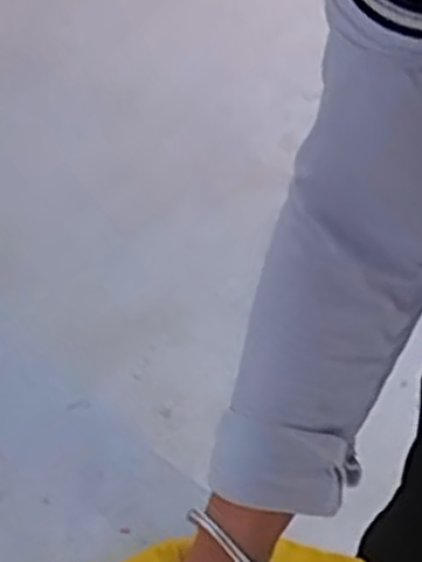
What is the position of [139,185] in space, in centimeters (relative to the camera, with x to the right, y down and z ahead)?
(-16.5, -21.5, 205.4)

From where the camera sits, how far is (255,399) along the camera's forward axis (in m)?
0.45

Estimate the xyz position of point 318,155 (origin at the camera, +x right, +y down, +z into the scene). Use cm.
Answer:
(4.5, -5.2, 38.6)

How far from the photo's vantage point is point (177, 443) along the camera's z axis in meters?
1.38

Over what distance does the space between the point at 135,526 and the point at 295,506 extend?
0.29 meters

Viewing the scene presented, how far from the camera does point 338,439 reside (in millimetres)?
449

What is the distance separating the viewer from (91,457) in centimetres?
77.7

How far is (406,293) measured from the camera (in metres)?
0.42

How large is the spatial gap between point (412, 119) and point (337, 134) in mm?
30

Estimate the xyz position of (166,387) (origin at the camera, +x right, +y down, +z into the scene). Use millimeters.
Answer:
(-76, 183, 1503)

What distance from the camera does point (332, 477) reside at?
45.2cm

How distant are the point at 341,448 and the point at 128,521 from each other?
1.033 feet

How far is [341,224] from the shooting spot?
0.40 meters

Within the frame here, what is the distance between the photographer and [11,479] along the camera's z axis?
2.432 ft

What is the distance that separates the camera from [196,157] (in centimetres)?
223.2
